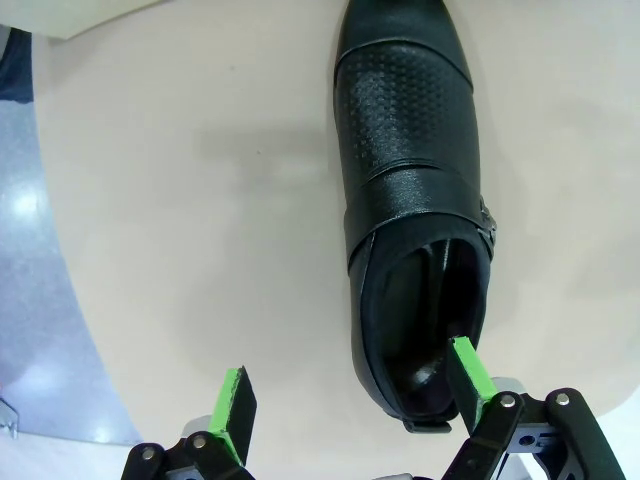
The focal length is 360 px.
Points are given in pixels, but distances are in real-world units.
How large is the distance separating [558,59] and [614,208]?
0.137m

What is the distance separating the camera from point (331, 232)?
0.237 m

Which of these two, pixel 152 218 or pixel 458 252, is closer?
pixel 458 252

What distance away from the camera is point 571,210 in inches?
9.51

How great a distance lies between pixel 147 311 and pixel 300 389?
0.442ft

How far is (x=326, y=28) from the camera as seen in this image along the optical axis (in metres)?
0.193

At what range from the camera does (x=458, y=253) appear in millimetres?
169

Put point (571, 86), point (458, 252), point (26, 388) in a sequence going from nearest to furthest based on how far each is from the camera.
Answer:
point (458, 252)
point (571, 86)
point (26, 388)

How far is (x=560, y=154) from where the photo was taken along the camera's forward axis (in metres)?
0.227

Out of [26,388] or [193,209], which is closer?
[193,209]

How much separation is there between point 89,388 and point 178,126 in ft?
5.174

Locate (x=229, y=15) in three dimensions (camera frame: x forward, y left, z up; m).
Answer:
(0.186, 0.062, 0.154)

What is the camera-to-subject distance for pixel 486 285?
0.170 m

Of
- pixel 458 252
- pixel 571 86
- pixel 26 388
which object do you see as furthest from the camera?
pixel 26 388

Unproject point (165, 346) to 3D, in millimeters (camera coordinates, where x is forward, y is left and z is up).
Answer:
(258, 127, -68)

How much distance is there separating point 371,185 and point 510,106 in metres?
0.139

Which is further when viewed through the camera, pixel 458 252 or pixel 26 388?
pixel 26 388

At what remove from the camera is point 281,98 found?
20.7 centimetres

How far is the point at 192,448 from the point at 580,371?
1.224ft

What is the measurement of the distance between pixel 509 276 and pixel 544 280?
37 millimetres

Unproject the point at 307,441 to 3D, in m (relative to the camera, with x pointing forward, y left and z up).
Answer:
(0.298, 0.018, -0.164)

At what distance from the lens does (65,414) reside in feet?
4.375

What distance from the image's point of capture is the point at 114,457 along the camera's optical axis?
1.419 m
